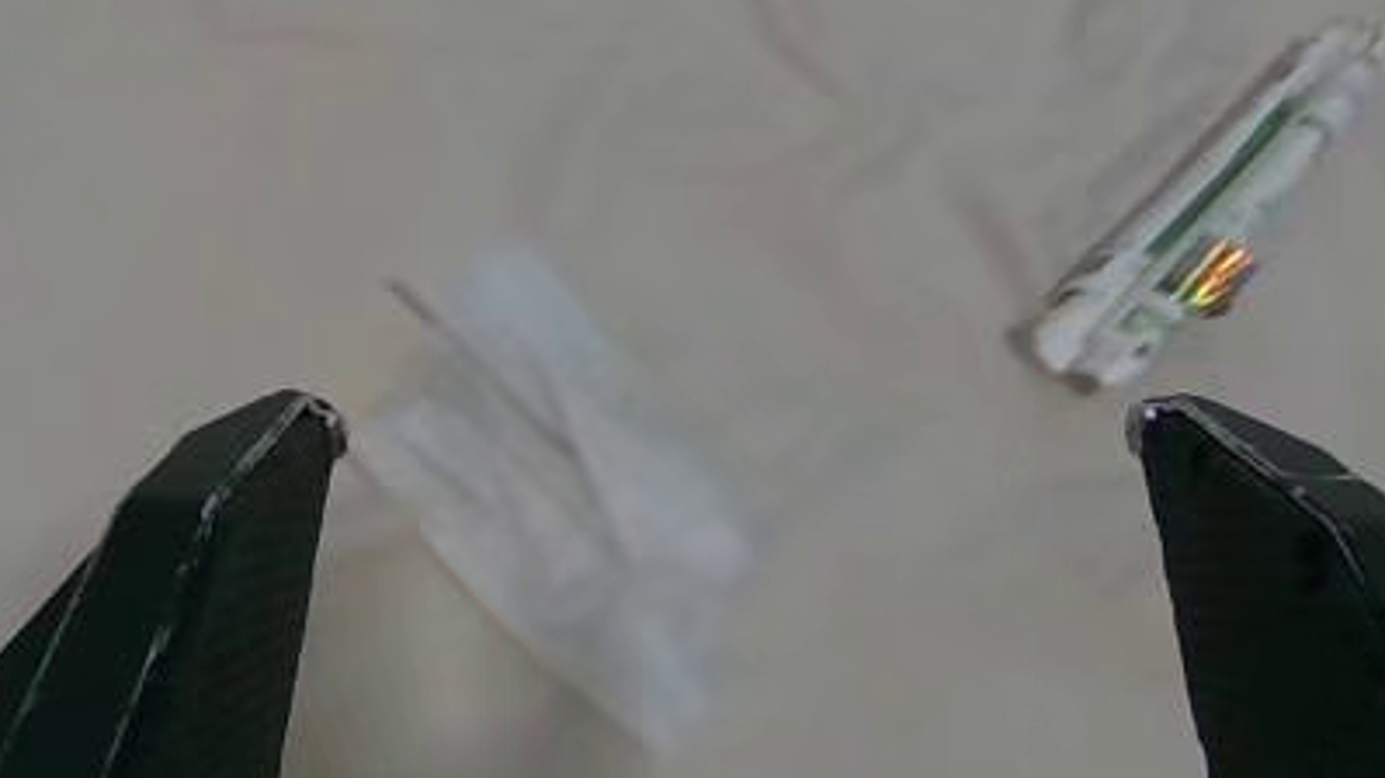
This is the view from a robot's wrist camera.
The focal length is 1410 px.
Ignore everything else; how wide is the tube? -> 0.031 m
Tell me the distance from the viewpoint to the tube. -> 0.380 m
